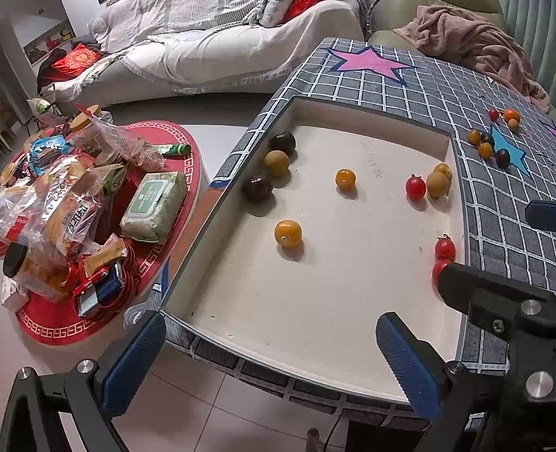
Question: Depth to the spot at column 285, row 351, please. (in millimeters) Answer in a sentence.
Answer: Relative to the camera, the spot at column 285, row 351 sits at a depth of 166 millimeters.

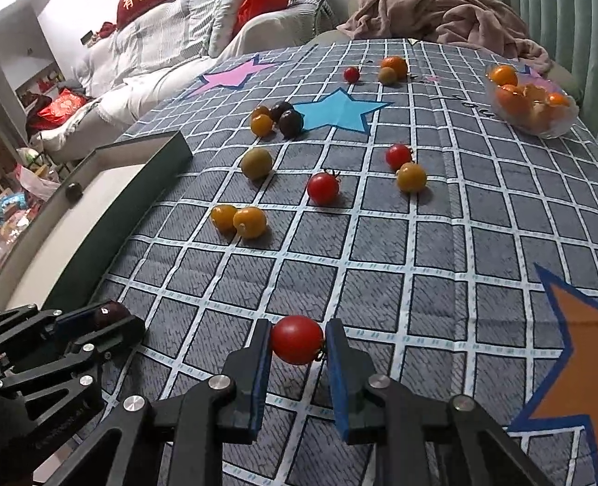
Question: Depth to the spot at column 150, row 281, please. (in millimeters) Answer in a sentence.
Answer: Relative to the camera, the spot at column 150, row 281 sits at a depth of 189 millimeters.

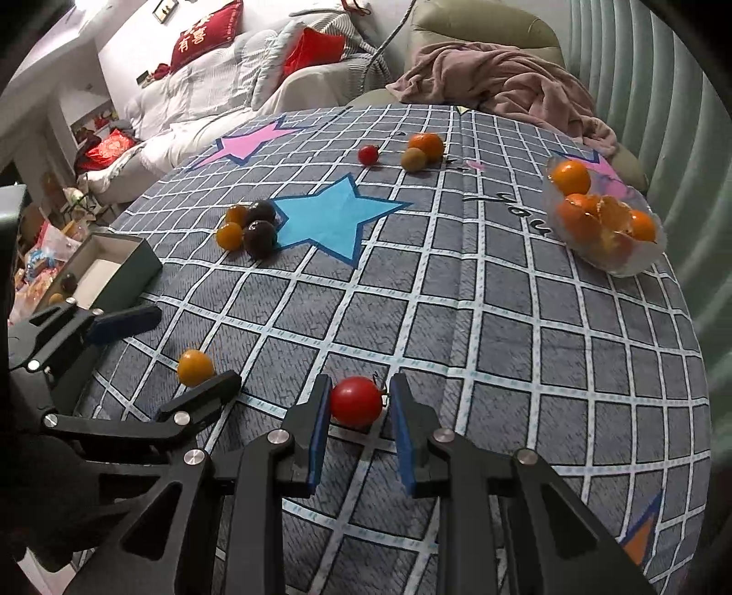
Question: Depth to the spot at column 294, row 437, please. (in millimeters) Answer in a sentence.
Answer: Relative to the camera, the spot at column 294, row 437 sits at a depth of 77 millimeters.

